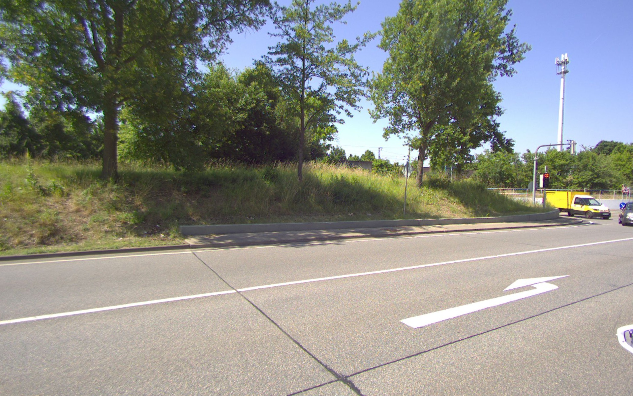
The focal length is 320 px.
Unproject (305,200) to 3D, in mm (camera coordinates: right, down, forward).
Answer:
(-646, 22, 15051)

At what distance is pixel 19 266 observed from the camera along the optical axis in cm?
629

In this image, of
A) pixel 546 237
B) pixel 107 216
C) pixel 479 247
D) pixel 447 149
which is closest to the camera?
pixel 479 247

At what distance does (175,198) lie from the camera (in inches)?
506

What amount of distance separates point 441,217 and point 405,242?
22.9 feet

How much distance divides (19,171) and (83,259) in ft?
26.1

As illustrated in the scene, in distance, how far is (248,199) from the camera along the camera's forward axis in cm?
1394

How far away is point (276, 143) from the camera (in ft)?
82.5

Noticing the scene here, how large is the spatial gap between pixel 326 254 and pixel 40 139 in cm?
5098

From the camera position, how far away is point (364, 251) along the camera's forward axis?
8.80m

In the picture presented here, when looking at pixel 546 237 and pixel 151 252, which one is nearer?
pixel 151 252

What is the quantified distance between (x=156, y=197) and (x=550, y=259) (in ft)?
42.6

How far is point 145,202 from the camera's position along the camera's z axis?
12.1 meters

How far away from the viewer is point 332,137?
36889 millimetres

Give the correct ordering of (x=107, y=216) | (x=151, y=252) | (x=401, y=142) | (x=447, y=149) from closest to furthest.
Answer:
(x=151, y=252)
(x=107, y=216)
(x=401, y=142)
(x=447, y=149)

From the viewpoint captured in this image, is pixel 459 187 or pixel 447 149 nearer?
pixel 459 187

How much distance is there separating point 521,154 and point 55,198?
61442 mm

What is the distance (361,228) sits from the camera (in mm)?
12814

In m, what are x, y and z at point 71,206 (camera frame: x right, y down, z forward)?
(-8.36, 0.20, 10.95)

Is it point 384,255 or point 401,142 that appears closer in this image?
point 384,255

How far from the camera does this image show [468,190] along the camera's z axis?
24.0m

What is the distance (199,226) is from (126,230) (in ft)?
7.30

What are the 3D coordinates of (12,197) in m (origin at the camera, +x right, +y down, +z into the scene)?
(-9.72, -0.08, 10.28)
